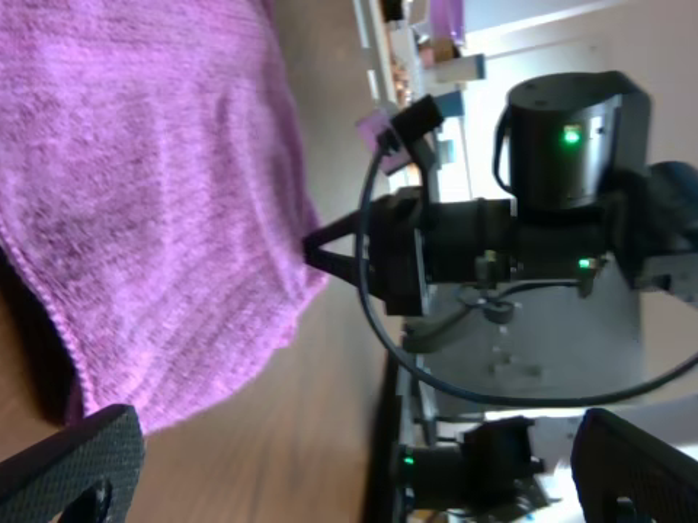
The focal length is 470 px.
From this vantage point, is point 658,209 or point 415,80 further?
point 415,80

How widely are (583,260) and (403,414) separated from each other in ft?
1.12

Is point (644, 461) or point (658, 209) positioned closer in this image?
point (644, 461)

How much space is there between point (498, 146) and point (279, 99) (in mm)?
170

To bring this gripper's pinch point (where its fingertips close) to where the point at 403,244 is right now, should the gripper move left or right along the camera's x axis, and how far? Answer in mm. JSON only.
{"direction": "right", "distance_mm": 34}

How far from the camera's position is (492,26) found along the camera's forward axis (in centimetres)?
294.1

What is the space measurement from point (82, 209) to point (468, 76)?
1.67 metres

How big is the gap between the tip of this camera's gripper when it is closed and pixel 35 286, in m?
0.10

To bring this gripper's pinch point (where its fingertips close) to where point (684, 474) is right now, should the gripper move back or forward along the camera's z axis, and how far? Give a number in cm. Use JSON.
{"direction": "back", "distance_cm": 3.0}

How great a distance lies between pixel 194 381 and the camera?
19.7cm

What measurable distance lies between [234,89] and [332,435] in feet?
0.90

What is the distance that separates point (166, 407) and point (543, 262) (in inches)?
8.85

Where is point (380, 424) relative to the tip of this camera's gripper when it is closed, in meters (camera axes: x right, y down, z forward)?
(0.037, 0.160, 0.465)

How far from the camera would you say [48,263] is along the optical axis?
140mm

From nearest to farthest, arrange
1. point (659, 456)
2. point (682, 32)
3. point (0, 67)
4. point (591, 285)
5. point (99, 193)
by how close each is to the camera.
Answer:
point (659, 456), point (0, 67), point (99, 193), point (591, 285), point (682, 32)

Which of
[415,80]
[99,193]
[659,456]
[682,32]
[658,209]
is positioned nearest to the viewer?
[659,456]

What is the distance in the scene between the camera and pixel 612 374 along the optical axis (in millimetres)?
3247

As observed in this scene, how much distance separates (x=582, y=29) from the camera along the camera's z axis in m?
2.89

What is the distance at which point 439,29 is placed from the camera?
1.62 meters

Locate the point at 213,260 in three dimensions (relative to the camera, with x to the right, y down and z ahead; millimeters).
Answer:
(-65, 0, 225)

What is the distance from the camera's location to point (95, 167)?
0.542 ft

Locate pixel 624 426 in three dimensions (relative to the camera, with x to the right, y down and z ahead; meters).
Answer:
(0.048, 0.029, 0.081)

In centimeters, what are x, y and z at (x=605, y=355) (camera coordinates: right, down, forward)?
(177.2, 64.8, 323.1)

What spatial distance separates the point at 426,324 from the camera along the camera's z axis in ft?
6.85

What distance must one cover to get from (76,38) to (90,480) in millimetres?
151

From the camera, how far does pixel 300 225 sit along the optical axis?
35.2cm

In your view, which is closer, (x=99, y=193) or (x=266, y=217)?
(x=99, y=193)
